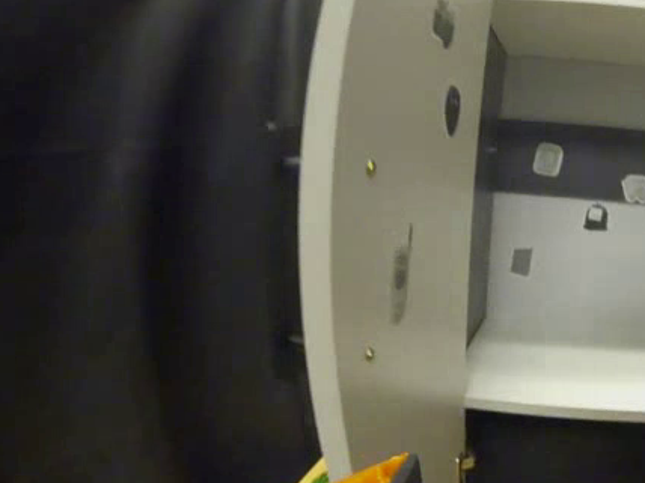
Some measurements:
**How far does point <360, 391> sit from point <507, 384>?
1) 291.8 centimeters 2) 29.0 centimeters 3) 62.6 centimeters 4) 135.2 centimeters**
2

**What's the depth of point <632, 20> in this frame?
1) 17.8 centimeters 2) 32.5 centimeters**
2

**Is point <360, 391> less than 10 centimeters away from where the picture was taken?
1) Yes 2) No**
2

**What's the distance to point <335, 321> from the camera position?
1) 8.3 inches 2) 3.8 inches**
1

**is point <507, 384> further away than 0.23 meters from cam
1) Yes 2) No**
1

